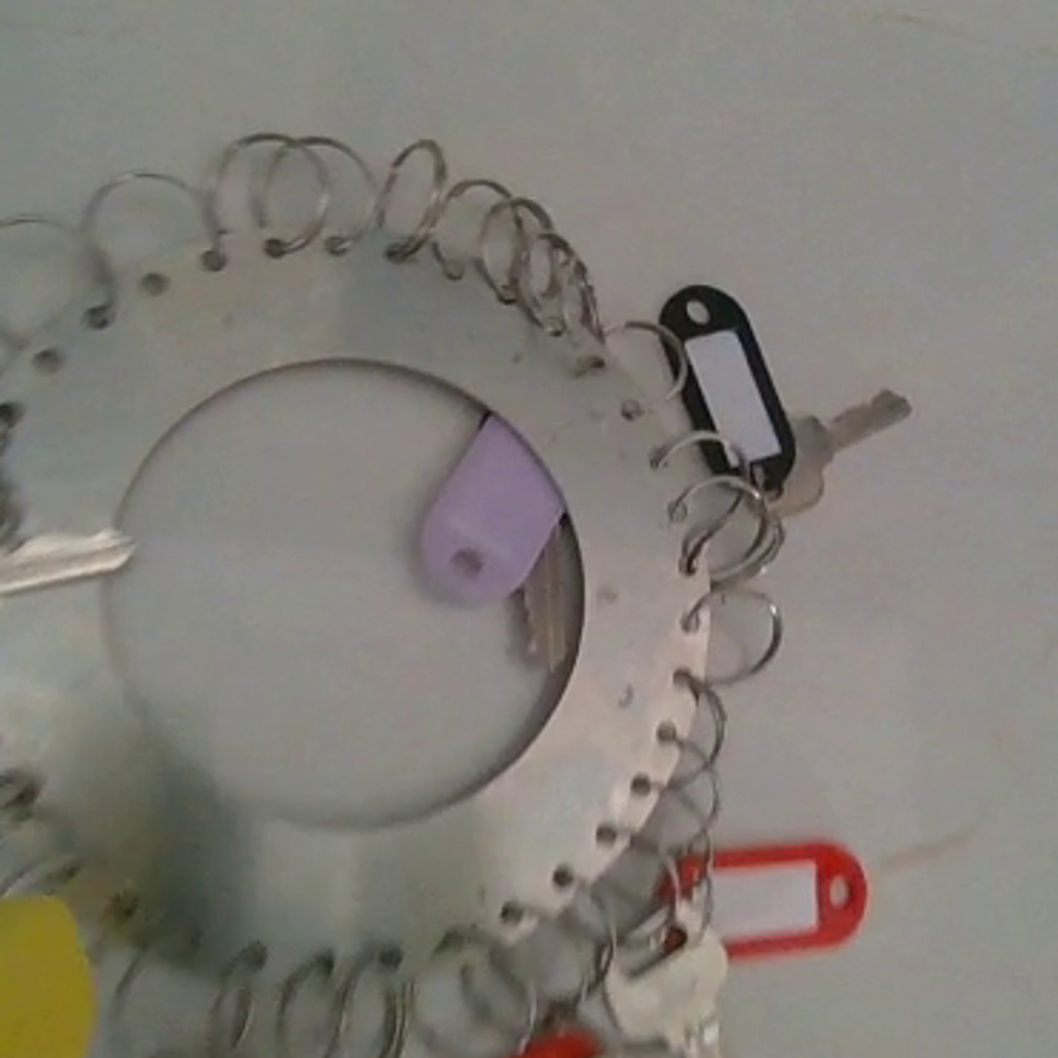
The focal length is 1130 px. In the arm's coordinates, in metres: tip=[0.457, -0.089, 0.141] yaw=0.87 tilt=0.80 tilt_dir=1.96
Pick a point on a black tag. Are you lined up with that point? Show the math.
Black tag: pixel (725, 386)
Where the gripper would land if lowered vertically: (358, 881)
Offset right in the picture ≈ 0.075 m
Offset up in the picture ≈ 0.103 m
Picture right, in the arm's axes = (cos(yaw), sin(yaw)) = (cos(0.87), sin(0.87)) = (0.645, 0.764)
Picture up, in the arm's axes = (-sin(yaw), cos(yaw)) = (-0.764, 0.645)
Move = offset right × picture right + offset up × picture up = 0.075 × (0.645, 0.764) + 0.103 × (-0.764, 0.645) = (-0.030, 0.124) m
Goal = tip + move = (0.457, -0.089) + (-0.030, 0.124) = (0.427, 0.035) m
Length of the move = √((-0.030)² + 0.124²) = 0.128 m
Lined up (within 0.02 m)? 0.128 ≥ 0.02, so no
